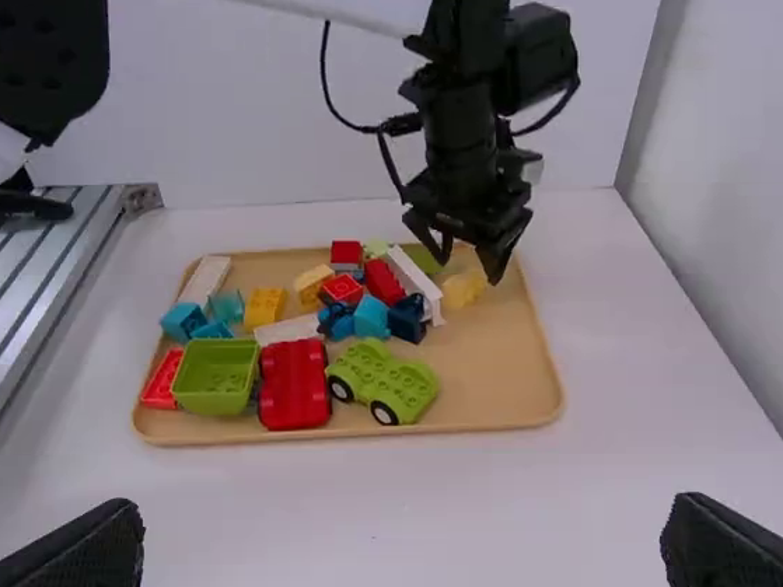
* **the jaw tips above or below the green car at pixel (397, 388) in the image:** Below.
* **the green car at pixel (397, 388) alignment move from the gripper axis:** 0.8 cm to the left; 18.4 cm down.
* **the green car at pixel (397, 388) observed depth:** 47.6 cm.
